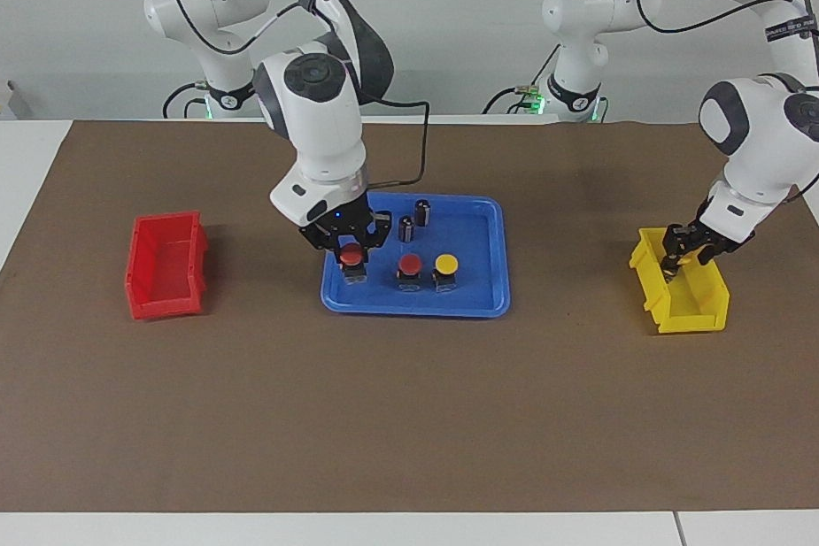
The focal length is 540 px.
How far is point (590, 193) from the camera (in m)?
1.129
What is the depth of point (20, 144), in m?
1.178
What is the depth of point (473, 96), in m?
1.990
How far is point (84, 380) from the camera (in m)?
0.883
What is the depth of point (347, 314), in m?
0.962
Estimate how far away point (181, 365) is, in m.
0.902
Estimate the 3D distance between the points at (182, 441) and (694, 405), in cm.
81.0
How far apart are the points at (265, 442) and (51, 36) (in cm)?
159.2
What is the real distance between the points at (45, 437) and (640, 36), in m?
1.931
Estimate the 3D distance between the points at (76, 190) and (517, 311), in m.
0.910
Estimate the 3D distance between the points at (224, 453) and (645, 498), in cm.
62.6
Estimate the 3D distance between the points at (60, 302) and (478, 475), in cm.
77.4
